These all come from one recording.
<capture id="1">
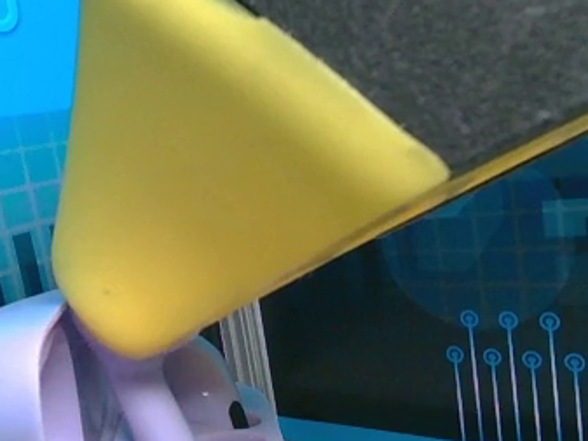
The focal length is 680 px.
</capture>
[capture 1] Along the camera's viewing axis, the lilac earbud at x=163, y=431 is 6.6 cm out.
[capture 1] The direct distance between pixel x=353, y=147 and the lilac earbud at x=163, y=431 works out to 3.6 cm.
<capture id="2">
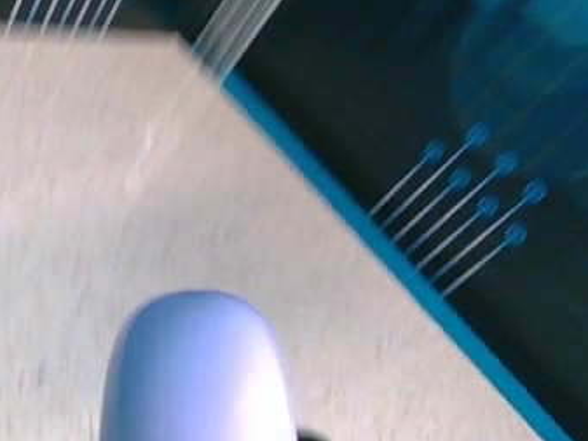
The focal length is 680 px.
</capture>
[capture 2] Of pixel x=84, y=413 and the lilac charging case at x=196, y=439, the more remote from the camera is pixel x=84, y=413.
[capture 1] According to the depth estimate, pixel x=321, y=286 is 78.3 cm from the camera.
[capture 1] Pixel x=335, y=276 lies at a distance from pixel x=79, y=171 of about 71.4 cm.
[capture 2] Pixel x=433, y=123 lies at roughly 69.0 cm from the camera.
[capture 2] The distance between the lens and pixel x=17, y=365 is 32.6 cm.
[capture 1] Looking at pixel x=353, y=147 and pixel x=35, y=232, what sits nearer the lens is pixel x=353, y=147.
